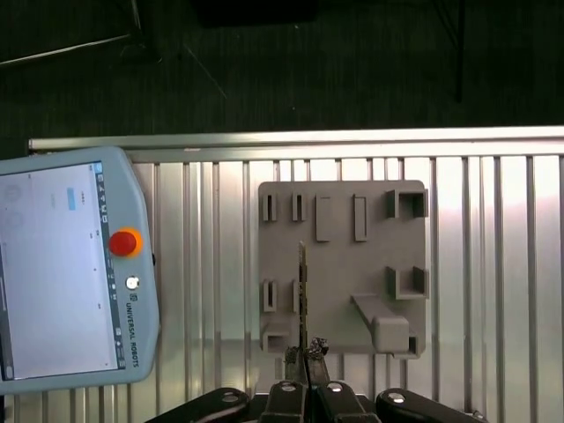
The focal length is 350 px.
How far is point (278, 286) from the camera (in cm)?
44.2
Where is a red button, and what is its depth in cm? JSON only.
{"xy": [124, 241], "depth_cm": 40.7}
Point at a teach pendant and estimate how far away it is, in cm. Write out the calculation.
Pixel: (61, 264)
Endpoints: (79, 150), (79, 387)
Size in pixels = 387 - 150 = 237 px
Actual size ≈ 29.5 cm
Distance from the camera = focal length × actual size / size in pixels = 350 × 29.5 / 237 = 43.6 cm
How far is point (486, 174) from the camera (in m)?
0.435
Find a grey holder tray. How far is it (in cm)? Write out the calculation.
Pixel: (353, 264)
Endpoints: (344, 181), (344, 352)
Size in pixels = 352 - 181 = 171 px
Actual size ≈ 21.7 cm
Distance from the camera = focal length × actual size / size in pixels = 350 × 21.7 / 171 = 44.4 cm
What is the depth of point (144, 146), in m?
0.461
